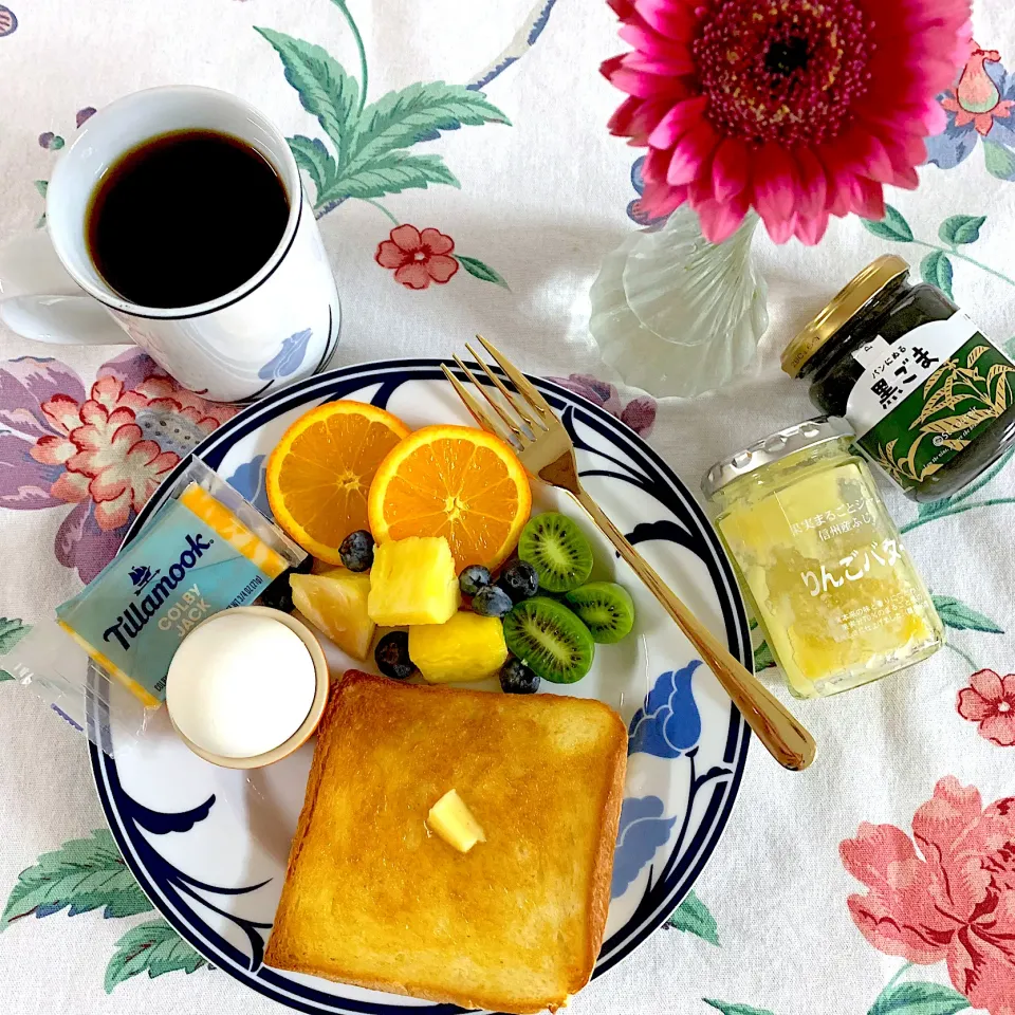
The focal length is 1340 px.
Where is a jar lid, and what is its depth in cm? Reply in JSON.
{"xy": [774, 449], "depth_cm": 46.3}
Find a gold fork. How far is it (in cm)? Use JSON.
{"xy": [563, 475], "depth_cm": 46.5}
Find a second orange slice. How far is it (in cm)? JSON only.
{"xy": [329, 472], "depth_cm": 46.9}
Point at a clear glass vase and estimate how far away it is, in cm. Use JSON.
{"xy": [680, 307], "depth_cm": 47.3}
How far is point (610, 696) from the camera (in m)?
0.475
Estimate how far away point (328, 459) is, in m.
0.468
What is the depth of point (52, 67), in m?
0.507
